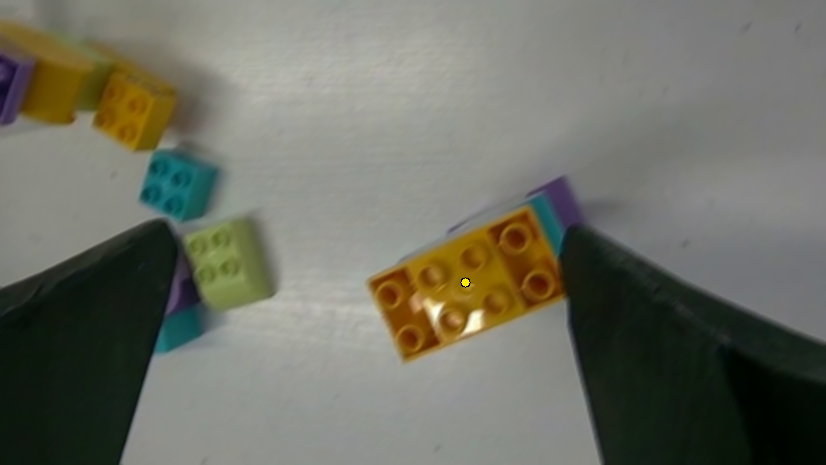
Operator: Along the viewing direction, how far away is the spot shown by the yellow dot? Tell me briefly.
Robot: I'd say 22.2 cm.
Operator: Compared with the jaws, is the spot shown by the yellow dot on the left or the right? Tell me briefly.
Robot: For the spot shown by the yellow dot, it's right.
